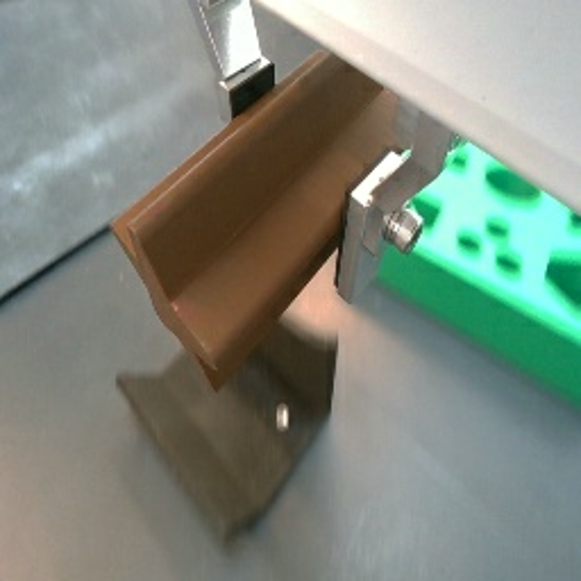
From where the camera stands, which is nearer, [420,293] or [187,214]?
[187,214]

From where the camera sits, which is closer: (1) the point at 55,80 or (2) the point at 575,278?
(2) the point at 575,278

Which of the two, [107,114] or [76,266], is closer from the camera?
[76,266]

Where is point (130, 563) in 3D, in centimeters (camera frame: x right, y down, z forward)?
(-9.9, 13.3, 22.7)

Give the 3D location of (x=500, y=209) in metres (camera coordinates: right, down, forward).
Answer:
(0.199, -0.056, 0.323)

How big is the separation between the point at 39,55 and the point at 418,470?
47.6 cm

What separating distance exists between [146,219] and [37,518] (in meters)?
0.236

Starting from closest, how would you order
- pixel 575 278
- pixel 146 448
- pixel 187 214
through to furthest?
pixel 187 214, pixel 146 448, pixel 575 278

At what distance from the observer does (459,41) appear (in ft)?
0.199

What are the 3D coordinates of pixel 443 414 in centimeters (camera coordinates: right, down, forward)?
(12.5, 7.3, 27.5)

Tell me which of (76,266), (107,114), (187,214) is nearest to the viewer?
(187,214)

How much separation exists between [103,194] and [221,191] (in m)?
0.337

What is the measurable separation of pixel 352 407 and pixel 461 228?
0.154 m

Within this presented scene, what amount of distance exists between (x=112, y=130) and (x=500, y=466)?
0.449m

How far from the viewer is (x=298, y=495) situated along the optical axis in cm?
24.6

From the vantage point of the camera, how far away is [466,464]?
0.255m

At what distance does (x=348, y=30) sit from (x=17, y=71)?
0.431 metres

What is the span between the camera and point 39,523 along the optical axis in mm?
241

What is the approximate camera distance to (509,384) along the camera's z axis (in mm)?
286

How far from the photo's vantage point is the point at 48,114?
375mm

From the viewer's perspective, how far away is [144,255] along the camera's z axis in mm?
102

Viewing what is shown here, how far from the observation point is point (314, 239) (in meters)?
0.123

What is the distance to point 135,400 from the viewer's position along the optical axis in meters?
0.245
